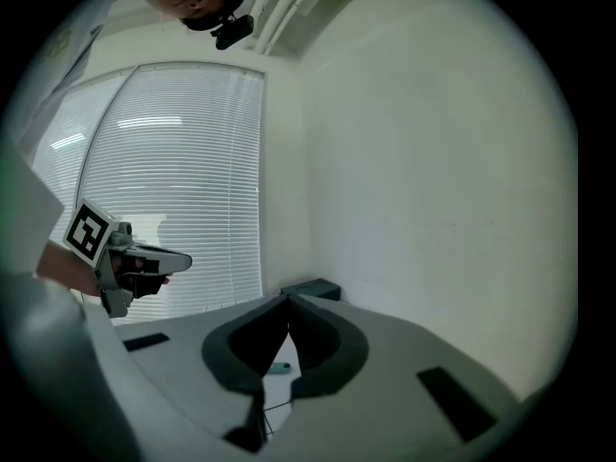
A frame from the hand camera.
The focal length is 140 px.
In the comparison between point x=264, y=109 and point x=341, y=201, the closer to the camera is point x=341, y=201.
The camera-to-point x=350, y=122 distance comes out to 45.8 centimetres.
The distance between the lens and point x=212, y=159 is 59.3 centimetres.
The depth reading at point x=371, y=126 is 38.0 centimetres.
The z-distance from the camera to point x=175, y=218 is 52.3 centimetres.
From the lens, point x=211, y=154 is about 59.1 centimetres away.
